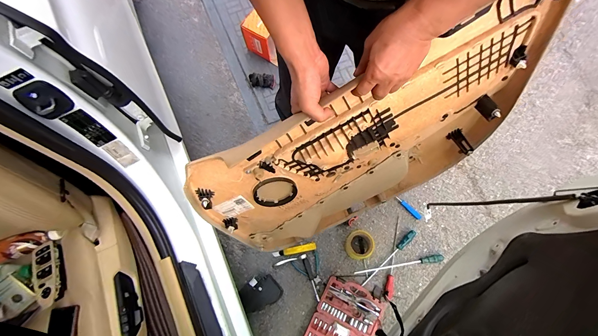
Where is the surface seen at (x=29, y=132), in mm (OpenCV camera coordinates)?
(-547, -73, 559)

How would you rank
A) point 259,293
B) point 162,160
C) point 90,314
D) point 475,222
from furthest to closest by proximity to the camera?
point 475,222, point 259,293, point 162,160, point 90,314

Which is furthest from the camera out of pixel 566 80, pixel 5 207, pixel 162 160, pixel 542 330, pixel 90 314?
pixel 566 80

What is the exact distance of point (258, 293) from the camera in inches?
42.46

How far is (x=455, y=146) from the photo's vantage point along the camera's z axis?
0.816 metres

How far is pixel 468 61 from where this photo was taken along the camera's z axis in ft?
1.680

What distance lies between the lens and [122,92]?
0.703 m

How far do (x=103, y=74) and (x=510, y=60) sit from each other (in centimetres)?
88.5

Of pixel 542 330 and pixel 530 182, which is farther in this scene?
pixel 530 182

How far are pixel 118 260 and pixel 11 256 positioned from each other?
236mm

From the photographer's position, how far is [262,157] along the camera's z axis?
0.588 metres

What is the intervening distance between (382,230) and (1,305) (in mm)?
1217

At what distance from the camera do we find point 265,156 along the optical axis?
1.922ft

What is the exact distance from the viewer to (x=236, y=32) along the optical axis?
4.836 feet

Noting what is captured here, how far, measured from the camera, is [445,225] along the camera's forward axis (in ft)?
3.969

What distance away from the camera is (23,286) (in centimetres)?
65.7

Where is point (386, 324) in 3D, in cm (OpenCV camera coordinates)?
(34.9, 62.7, 110.0)

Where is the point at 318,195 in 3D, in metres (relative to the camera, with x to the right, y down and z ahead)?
(0.052, 0.074, 0.753)

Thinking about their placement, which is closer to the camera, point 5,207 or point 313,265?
point 5,207

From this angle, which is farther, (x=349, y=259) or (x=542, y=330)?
(x=349, y=259)

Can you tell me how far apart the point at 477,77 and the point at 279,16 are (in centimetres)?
41.7

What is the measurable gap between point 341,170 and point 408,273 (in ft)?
2.469

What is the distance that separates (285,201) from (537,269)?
1.744 feet
